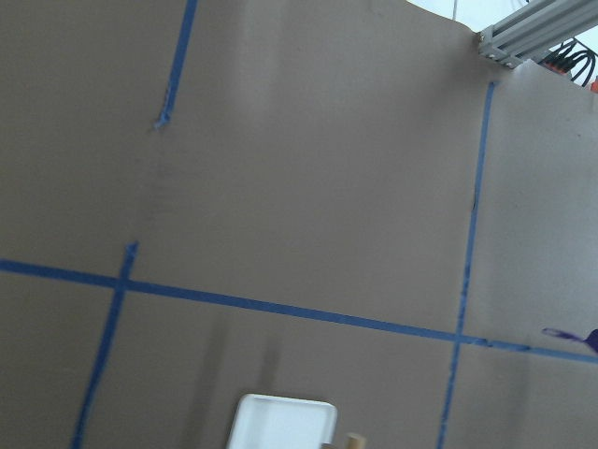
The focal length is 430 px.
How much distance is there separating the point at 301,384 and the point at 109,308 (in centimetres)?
20.7

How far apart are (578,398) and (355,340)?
390mm

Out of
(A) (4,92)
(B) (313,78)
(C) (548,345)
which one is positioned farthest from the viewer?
(C) (548,345)

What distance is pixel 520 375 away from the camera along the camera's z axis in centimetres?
58.4

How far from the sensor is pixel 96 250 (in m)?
0.388

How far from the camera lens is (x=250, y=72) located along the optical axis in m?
0.456

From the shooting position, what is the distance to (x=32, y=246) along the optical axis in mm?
369

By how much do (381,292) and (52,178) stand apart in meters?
0.355

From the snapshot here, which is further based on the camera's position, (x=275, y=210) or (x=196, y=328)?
(x=275, y=210)

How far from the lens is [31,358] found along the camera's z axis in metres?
0.364

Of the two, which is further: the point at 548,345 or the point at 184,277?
the point at 548,345

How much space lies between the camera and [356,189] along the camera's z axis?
0.499 meters

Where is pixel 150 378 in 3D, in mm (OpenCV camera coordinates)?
(-137, 139, 400)

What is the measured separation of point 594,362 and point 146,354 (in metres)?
0.637

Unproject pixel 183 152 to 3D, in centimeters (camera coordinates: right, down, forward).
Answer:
(-11.3, -7.3, 42.4)

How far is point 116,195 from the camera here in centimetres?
39.8

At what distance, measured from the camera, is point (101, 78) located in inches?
15.66

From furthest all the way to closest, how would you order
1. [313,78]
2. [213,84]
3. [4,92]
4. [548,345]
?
[548,345]
[313,78]
[213,84]
[4,92]

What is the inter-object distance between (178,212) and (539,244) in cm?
49.5

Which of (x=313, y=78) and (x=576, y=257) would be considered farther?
(x=576, y=257)

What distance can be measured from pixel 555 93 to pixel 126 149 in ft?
1.985

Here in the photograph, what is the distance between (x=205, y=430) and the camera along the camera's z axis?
0.417 meters

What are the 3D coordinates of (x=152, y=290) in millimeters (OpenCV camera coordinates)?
(-137, 59, 405)
